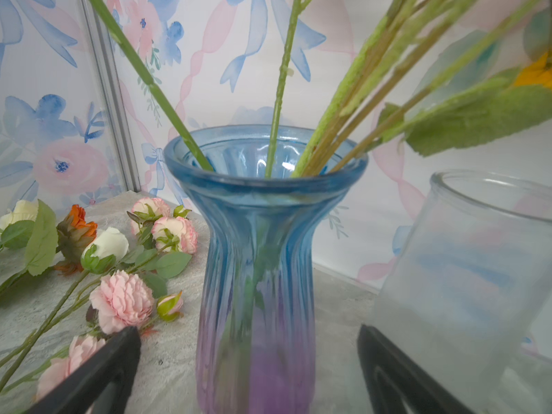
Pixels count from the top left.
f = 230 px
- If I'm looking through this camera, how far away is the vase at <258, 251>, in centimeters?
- 12 cm
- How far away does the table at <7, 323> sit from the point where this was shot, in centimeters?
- 24 cm
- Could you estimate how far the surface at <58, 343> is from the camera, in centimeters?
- 23 cm
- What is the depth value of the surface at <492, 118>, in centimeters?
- 11 cm
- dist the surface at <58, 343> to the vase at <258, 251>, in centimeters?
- 29 cm
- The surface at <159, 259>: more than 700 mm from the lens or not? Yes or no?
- no
